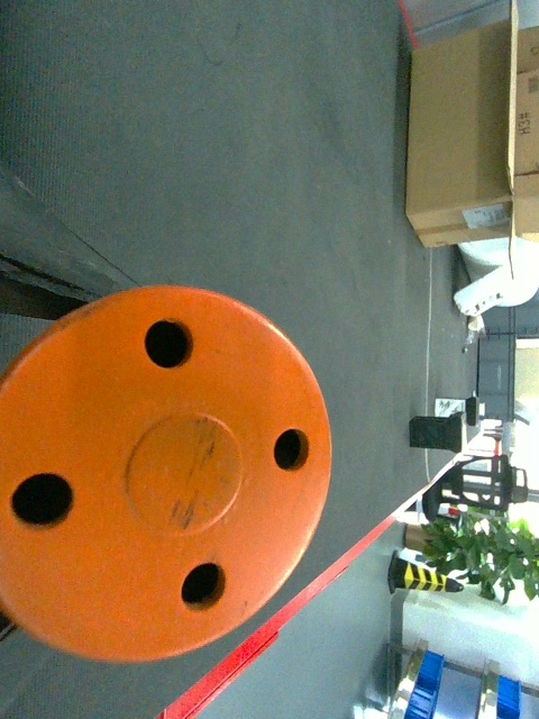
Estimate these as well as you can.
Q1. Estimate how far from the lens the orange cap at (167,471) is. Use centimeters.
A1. 7.3 centimeters

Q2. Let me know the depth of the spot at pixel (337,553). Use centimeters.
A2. 81.7 centimeters

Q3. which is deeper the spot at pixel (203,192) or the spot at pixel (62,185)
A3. the spot at pixel (203,192)

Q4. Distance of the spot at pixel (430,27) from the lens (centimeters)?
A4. 123.5 centimeters

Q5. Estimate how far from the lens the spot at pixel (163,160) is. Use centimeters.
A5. 40.8 centimeters

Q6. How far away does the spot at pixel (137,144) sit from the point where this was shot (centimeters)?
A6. 38.1 centimeters

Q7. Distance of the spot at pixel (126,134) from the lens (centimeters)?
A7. 37.1 centimeters

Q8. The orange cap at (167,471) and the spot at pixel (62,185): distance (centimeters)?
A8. 31.8 centimeters

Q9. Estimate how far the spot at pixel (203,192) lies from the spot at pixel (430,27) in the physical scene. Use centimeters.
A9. 120.8 centimeters

